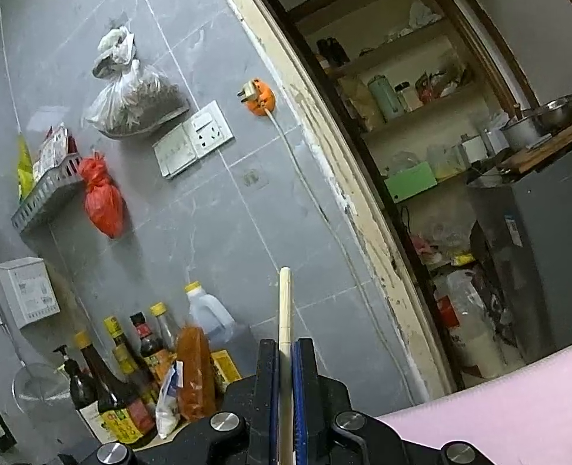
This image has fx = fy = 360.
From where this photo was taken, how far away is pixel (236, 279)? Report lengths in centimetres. 69.4 centimetres.
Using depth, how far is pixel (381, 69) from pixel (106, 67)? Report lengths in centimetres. 156.4 centimetres.
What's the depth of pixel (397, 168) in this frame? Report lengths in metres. 1.766 metres.
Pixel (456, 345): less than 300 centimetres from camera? Yep.
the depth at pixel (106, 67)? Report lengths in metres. 0.616 metres.
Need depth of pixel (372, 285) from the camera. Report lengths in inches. 24.4 inches.
